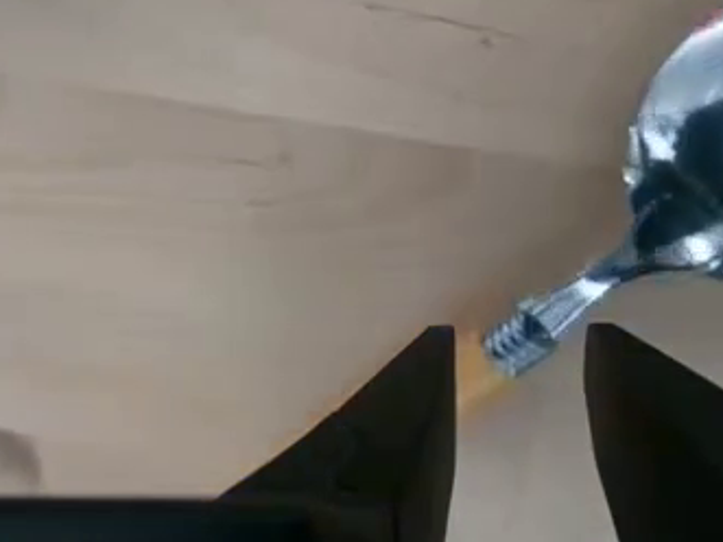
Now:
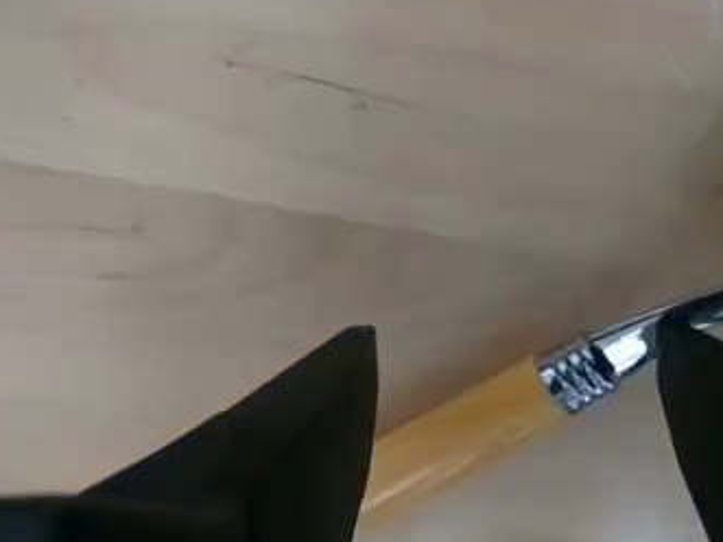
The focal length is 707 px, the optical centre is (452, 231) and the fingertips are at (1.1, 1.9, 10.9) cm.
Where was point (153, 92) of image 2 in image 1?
[299, 38]
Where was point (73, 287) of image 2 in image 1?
[225, 214]
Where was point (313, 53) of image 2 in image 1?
out of view
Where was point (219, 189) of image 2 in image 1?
[351, 122]
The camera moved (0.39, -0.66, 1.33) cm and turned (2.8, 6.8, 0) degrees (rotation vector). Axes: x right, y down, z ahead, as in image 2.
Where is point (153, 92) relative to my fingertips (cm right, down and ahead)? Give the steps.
Same point in image 1: (299, 38)
Lens distortion: small
Corrected for the turn = (299, 38) rotated by (-2.8, -6.8, 0) degrees = (211, 69)
Parallax in x = 211 - 153 = 58 px
Pixels from centre = 211 - 452 = -241 px
Depth = (focal length × move right - pixels from centre × move ahead) / parallax = (707 × 0.39 - (-241) × 1.33) / 58 = (275.73 - (-320.53)) / 58 = 596.26 / 58 = 10.3 cm
Right of the camera = (x - centre x) × depth / focal length = (153 - 452) × 10.3 / 707 = -4.4 cm
Down from the camera = (y - centre y) × depth / focal length = (92 - 231) × 10.3 / 707 = -2.0 cm
Offset = (right, down, depth) - fingertips = (-4.4, -2.0, 10.3) - (1.1, 1.9, 10.9) = (-5.5, -3.9, -0.6) cm
Would closing now pinch that exact spot? no
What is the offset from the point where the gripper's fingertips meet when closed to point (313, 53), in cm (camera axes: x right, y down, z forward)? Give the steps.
Same point in image 1: out of view, so can't triangulate
Depth by eye ≈ 10.1 cm
Right of the camera = (x - centre x) × depth / focal length = (313 - 452) × 10.1 / 707 = -2.0 cm
Down from the camera = (y - centre y) × depth / focal length = (53 - 231) × 10.1 / 707 = -2.5 cm
Offset = (right, down, depth) - fingertips = (-2.0, -2.5, 10.1) - (1.1, 1.9, 10.9) = (-3.1, -4.4, -0.8) cm
Would closing now pinch that exact spot? no
